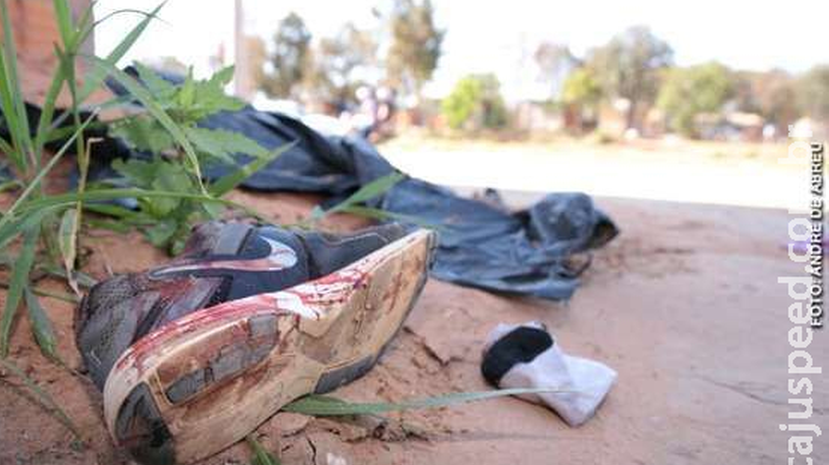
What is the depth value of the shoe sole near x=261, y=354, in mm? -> 469 millimetres
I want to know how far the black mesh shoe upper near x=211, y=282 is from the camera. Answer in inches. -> 20.8 inches
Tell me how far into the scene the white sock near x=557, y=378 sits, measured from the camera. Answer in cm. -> 66.9 centimetres
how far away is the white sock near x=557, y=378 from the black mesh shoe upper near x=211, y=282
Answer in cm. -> 34.4 centimetres
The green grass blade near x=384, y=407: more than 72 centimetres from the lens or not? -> nope
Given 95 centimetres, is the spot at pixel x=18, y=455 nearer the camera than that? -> yep
